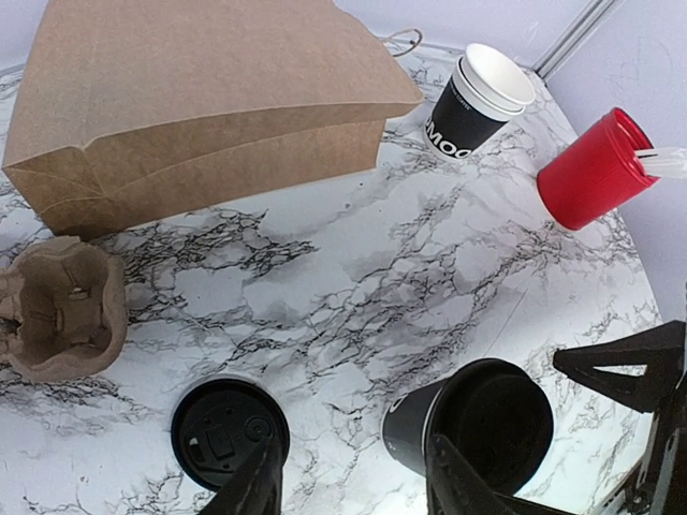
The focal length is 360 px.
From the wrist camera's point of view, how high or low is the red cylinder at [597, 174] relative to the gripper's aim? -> It's 3.6 cm up.
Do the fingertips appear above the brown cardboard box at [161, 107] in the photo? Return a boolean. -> False.
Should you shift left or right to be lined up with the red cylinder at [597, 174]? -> Right, no doubt.
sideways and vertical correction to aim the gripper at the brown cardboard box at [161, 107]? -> Move the gripper 12.0 cm to the left and 9.6 cm up.
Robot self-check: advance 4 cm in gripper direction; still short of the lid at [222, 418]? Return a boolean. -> True
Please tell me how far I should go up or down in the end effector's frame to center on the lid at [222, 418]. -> The TCP, moving up or down in gripper coordinates to center on the lid at [222, 418], needs to go 10.7 cm down.
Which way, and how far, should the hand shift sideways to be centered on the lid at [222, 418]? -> About 9.1 cm to the left, I think.
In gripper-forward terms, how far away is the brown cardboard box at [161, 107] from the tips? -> That'd be 15.4 cm.
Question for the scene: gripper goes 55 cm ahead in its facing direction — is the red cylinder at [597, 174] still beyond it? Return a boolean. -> False
